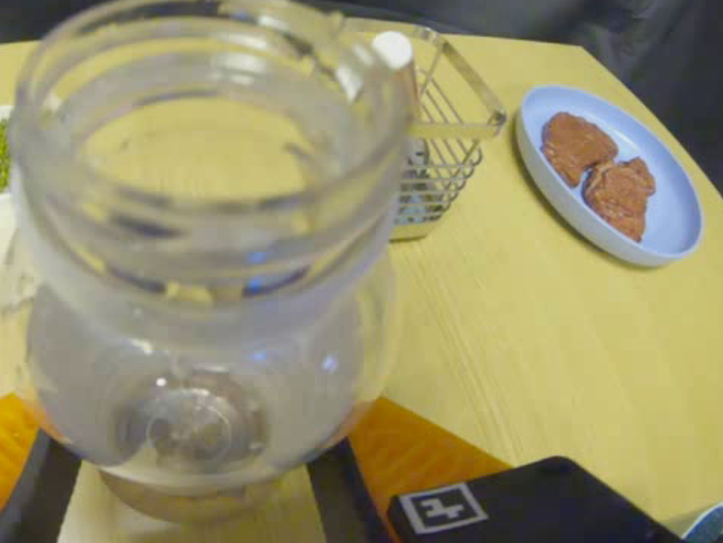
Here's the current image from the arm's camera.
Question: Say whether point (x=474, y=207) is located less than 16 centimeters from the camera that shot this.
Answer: Nope.

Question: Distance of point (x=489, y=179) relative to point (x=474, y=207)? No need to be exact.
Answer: 4 centimeters.

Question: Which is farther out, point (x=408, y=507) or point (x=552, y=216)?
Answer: Point (x=552, y=216).

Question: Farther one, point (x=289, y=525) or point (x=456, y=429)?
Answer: Point (x=456, y=429).

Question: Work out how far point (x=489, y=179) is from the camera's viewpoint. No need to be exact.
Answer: 37 centimeters.

